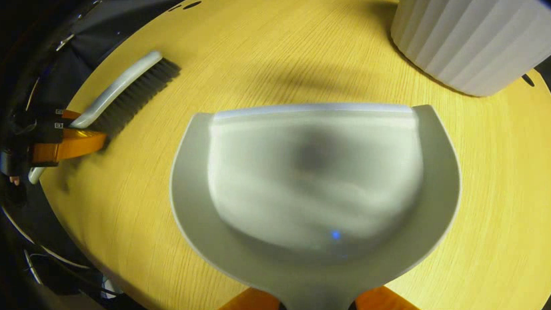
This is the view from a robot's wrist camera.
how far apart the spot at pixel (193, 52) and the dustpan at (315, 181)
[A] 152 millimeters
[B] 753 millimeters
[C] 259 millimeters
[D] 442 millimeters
C
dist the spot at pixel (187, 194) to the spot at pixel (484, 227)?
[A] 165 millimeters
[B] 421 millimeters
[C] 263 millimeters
C
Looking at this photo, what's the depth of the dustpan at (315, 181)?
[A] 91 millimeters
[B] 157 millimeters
B
